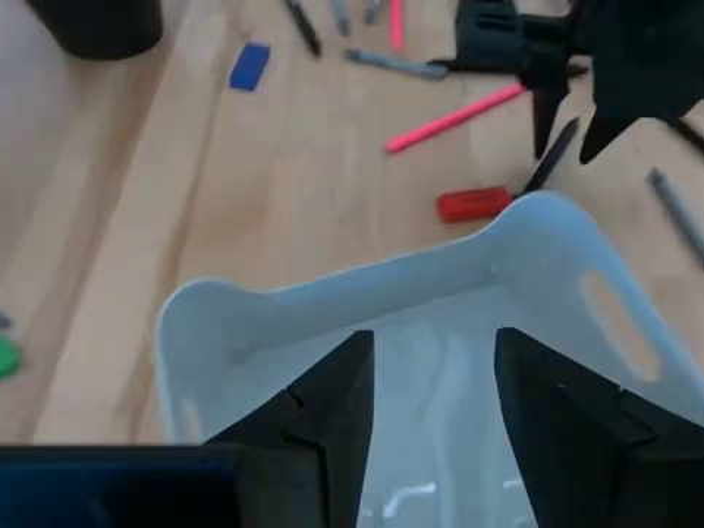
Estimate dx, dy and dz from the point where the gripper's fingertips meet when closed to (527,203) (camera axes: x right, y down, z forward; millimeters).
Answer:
(66, -48, 114)

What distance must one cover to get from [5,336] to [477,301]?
256 mm

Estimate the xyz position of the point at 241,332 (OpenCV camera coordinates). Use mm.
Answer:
(-52, 32, 228)

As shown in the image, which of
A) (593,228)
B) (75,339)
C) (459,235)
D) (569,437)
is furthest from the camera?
(459,235)

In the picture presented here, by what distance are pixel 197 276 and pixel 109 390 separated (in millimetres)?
74

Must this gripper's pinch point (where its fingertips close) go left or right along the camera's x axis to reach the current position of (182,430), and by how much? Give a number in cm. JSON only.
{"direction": "left", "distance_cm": 7.9}

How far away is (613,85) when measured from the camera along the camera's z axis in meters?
0.221

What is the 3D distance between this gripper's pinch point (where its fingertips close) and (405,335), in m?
0.158

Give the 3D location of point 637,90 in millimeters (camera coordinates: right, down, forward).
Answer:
(139, -85, 219)

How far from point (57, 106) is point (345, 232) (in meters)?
0.229

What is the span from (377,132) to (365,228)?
0.088 meters

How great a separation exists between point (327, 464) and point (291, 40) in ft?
1.344

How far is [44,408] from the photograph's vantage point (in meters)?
0.241

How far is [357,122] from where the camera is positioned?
14.04 inches

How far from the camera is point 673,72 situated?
0.208 m

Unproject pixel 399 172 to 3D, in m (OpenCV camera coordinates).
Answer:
(0.034, -0.065, 0.332)

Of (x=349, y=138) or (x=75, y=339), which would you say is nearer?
(x=75, y=339)

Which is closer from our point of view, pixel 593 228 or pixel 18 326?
pixel 593 228

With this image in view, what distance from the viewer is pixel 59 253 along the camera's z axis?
11.31 inches

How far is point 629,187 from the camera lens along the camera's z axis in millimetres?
334

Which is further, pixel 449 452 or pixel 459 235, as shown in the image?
pixel 459 235

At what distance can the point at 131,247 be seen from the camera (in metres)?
0.292

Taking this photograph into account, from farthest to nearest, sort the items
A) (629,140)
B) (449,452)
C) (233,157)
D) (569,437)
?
1. (629,140)
2. (233,157)
3. (449,452)
4. (569,437)

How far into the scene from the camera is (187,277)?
28.1 centimetres

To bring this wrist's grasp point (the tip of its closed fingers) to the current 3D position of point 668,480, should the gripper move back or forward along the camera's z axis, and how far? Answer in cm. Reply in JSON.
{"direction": "back", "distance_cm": 6.1}

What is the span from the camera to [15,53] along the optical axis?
1.241 feet

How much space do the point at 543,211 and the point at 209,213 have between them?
201mm
